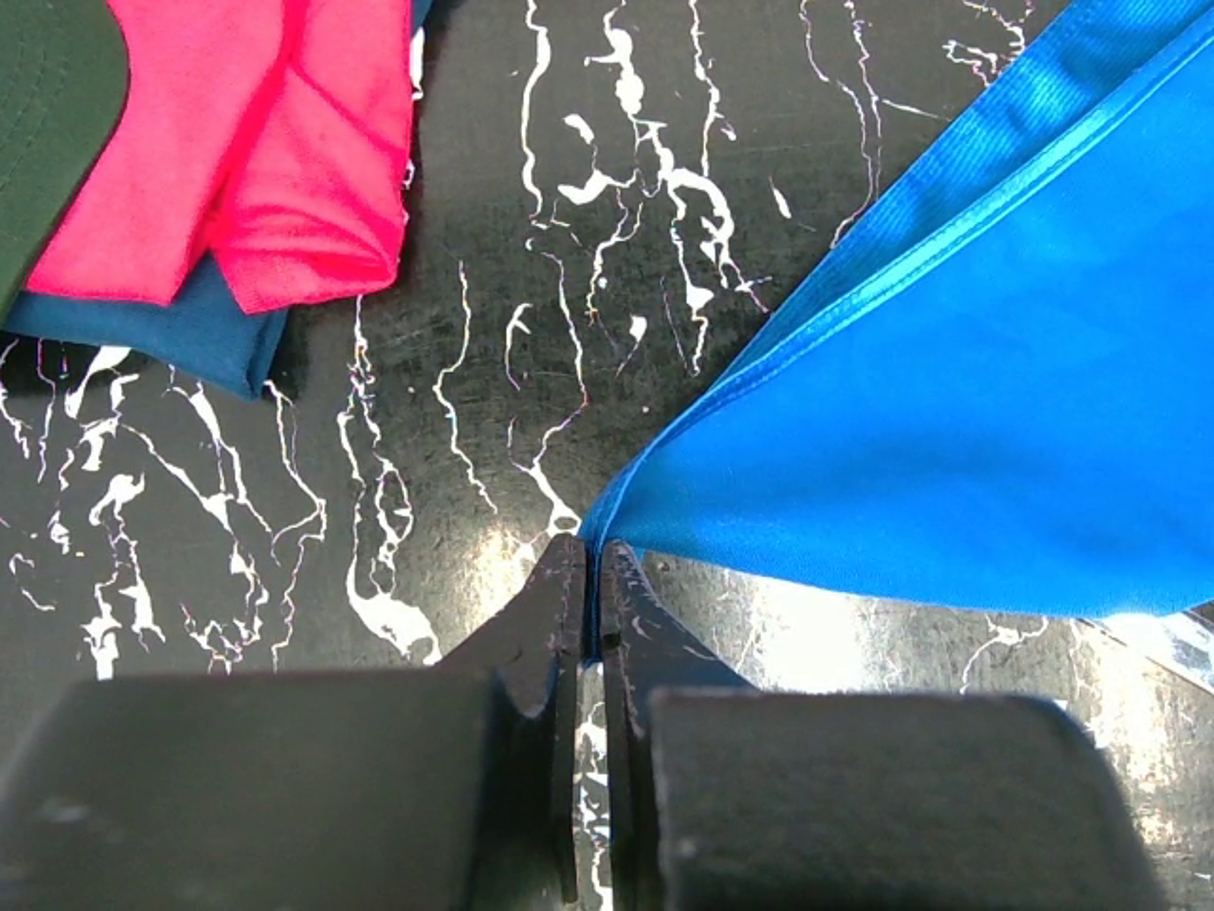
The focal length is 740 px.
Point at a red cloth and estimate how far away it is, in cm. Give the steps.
Pixel: (258, 147)
Edge pixels: (101, 156), (406, 156)
Span in the image = 406 - 101 = 305 px
True span: about 8.5 cm
Distance = focal length * true span / span in the image = 740 * 8.5 / 305 = 20.6 cm
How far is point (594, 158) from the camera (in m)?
0.24
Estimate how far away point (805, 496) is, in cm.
21.5
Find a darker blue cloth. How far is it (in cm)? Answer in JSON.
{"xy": [968, 422], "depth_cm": 21.2}
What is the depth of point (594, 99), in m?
0.24
